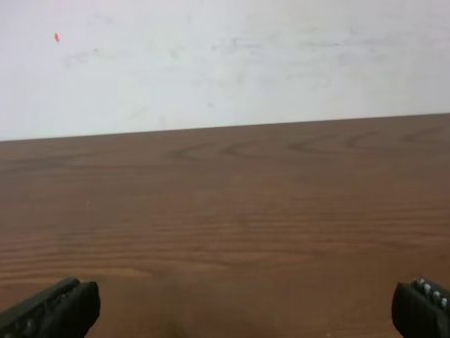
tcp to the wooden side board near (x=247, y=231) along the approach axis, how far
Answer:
233 mm.
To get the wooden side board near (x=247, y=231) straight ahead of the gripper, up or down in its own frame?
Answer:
Down.
